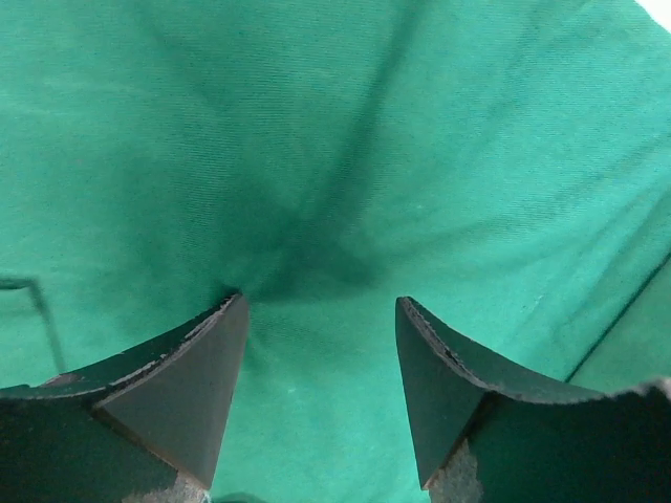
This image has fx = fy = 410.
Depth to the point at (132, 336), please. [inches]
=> Around 5.7 in.
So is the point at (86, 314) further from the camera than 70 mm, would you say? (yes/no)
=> Yes.
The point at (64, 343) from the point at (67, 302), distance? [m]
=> Around 0.017 m.
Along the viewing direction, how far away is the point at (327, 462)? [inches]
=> Around 8.0 in.
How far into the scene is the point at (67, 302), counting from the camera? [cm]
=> Around 13.4 cm.
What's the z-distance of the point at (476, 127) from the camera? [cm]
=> Around 14.4 cm.
